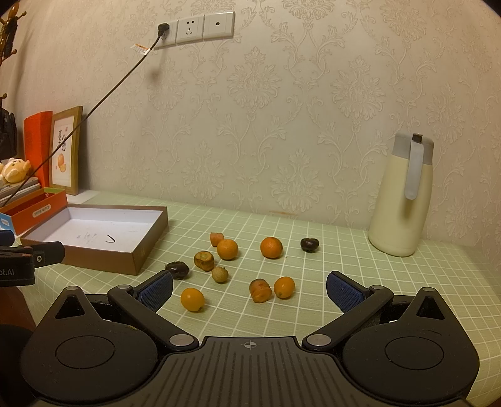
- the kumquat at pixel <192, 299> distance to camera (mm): 298
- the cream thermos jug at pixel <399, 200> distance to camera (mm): 422
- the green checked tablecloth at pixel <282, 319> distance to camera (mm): 301
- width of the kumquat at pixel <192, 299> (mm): 35
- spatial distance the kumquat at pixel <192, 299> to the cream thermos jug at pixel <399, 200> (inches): 17.1
